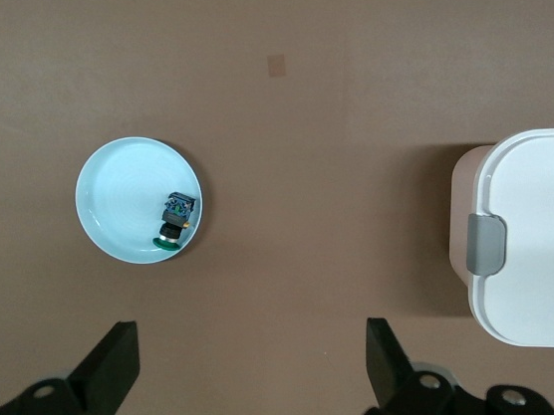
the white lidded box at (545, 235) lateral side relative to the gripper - Right
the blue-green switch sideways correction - Left: 13.6 cm
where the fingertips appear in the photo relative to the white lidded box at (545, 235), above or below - Below
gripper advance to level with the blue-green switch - 37.6 cm
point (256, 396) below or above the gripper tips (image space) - Below
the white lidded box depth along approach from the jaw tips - 23.6 cm
